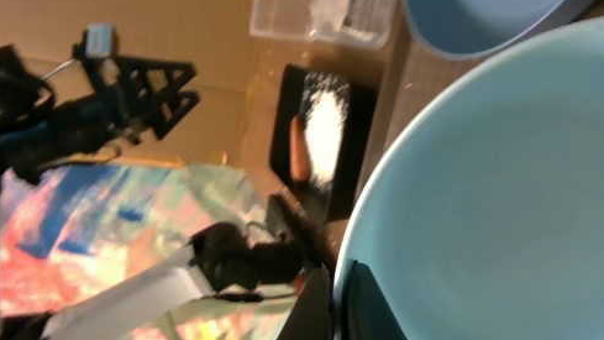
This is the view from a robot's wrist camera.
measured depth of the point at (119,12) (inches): 36
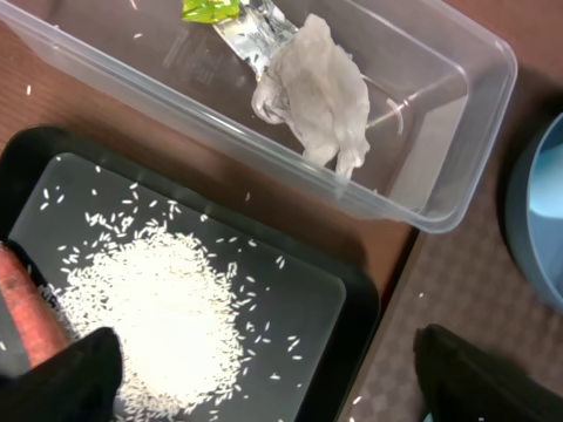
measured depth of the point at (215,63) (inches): 12
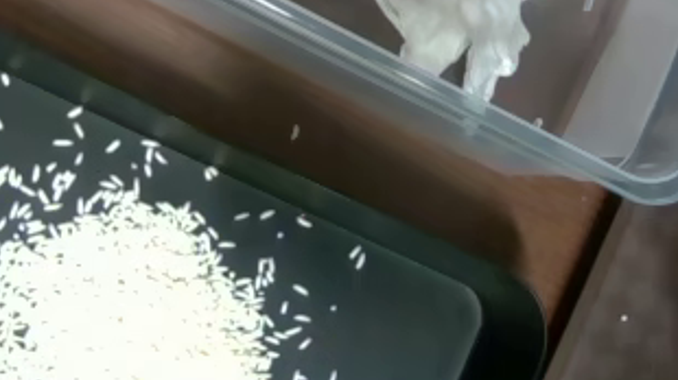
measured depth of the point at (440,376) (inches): 12
